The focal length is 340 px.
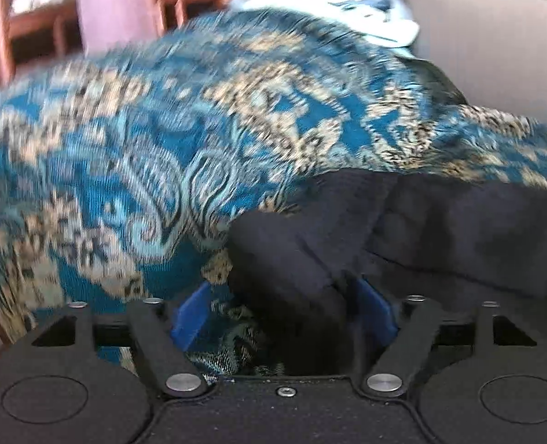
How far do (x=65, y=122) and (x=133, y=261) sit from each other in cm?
10.8

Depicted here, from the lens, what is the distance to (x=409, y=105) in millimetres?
383

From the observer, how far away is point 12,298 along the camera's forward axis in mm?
150

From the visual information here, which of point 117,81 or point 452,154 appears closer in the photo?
point 117,81

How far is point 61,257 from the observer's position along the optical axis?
16.1cm

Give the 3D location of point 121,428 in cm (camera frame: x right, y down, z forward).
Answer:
(-2.6, 3.6, 4.7)

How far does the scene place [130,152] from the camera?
205mm

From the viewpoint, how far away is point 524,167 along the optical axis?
28.0 cm

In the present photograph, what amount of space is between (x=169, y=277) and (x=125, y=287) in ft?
0.095

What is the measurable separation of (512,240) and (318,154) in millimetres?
174

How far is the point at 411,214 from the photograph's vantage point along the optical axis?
0.189 metres

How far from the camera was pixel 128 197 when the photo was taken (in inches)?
7.58

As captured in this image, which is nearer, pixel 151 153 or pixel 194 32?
pixel 151 153

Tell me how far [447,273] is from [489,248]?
2.9 cm

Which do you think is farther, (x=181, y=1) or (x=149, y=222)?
(x=181, y=1)

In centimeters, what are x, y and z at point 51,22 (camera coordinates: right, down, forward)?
(-61.0, -52.2, 66.0)

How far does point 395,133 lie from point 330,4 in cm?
36.8

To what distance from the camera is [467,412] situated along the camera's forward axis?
4.8 cm

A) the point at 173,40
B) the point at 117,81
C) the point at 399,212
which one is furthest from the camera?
the point at 173,40

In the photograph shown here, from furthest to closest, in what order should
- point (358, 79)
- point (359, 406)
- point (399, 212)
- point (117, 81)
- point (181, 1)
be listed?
point (181, 1), point (358, 79), point (117, 81), point (399, 212), point (359, 406)

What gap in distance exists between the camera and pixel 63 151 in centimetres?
18.4

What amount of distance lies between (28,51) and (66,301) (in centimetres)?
89.7

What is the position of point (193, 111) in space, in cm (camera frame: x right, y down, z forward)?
(-6.1, -8.2, 24.2)
